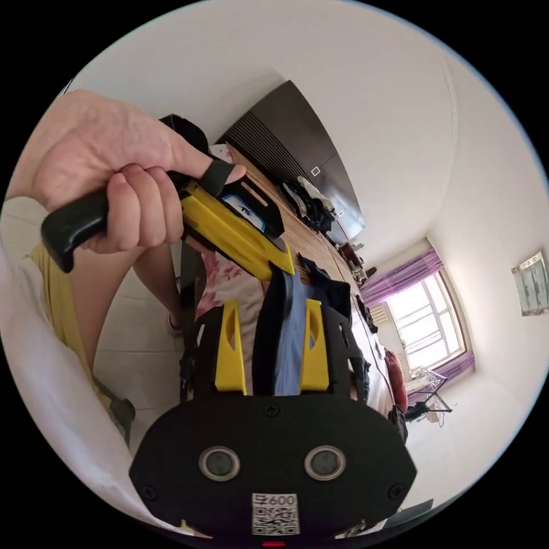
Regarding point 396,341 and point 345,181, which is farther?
point 396,341

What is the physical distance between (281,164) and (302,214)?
61.6 centimetres

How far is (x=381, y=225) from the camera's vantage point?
2.806 metres

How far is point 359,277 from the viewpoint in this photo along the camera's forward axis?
3.482 m

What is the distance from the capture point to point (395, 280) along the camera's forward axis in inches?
170.39

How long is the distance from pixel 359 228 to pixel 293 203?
1977 millimetres

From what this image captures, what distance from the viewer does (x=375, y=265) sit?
4.713 metres

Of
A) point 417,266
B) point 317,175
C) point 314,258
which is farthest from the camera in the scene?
point 417,266

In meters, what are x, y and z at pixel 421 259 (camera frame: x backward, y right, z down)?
(-3.925, 4.665, -0.716)

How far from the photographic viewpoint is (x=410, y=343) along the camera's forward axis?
391.6 centimetres

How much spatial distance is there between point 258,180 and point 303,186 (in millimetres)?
515

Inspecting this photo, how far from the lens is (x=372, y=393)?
81.6cm

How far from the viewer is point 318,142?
1.217 m

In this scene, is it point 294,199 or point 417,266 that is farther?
point 417,266

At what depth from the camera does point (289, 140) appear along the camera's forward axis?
115.2cm

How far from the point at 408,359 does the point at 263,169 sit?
613.1 centimetres

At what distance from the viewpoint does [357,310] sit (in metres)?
1.480

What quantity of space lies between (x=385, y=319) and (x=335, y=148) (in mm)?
5010

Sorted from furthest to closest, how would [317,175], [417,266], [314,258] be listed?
[417,266] → [317,175] → [314,258]

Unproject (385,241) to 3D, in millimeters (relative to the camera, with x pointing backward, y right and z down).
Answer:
(-3453, 2754, -1003)

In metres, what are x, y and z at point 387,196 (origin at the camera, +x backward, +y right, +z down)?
(-2.083, 1.842, -1.404)

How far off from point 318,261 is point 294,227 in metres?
0.290

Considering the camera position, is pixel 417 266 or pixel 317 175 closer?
pixel 317 175
